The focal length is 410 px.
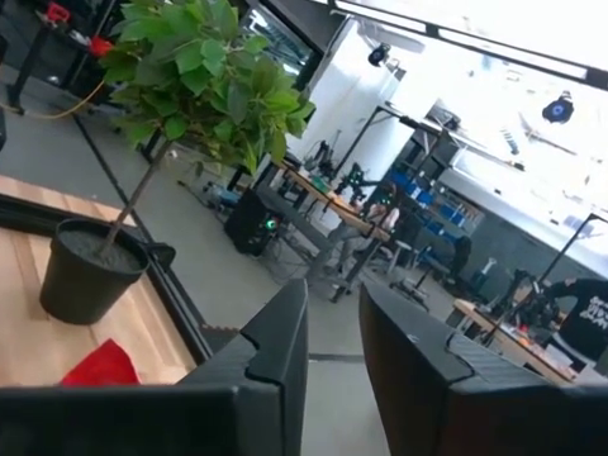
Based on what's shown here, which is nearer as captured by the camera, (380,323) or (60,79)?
(380,323)

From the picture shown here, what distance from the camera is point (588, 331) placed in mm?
2710

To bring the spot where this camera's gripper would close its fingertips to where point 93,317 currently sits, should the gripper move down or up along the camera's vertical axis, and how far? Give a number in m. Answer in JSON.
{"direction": "down", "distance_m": 0.097}

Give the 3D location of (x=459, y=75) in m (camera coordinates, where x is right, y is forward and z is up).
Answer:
(1.872, 4.958, 1.841)

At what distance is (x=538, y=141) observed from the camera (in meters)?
4.588

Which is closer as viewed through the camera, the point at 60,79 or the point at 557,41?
the point at 557,41

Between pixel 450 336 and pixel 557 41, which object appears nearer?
pixel 450 336

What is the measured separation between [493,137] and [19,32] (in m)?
4.984

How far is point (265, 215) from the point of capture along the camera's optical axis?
13.014 feet

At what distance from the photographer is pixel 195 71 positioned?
389 mm

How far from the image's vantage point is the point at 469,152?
4884 millimetres

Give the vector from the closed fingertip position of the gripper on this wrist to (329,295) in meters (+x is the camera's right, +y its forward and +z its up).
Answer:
(0.256, 4.156, -0.679)

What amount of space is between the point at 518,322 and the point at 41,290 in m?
3.078

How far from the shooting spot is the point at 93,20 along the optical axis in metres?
4.025

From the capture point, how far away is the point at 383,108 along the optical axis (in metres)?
5.097

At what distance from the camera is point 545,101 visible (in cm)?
449.2

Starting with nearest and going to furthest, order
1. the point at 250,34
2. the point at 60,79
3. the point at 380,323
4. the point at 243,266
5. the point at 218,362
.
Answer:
the point at 218,362
the point at 380,323
the point at 250,34
the point at 243,266
the point at 60,79

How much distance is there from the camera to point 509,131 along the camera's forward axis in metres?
4.717

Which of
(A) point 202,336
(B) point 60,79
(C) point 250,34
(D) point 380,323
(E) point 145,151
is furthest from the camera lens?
(E) point 145,151

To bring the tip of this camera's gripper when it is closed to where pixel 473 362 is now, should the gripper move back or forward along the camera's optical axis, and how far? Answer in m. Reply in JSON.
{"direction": "back", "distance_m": 0.045}

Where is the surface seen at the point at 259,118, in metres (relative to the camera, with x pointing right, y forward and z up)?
(-0.048, 0.441, 0.117)

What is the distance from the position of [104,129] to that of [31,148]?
179.2 cm

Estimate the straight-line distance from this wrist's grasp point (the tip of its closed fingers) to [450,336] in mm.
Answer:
39

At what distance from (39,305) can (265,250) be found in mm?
3794

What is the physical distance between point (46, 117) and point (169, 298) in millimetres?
4143

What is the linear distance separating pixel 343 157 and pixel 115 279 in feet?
15.724

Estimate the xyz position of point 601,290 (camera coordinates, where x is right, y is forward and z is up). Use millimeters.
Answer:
(2072, 2852, -438)
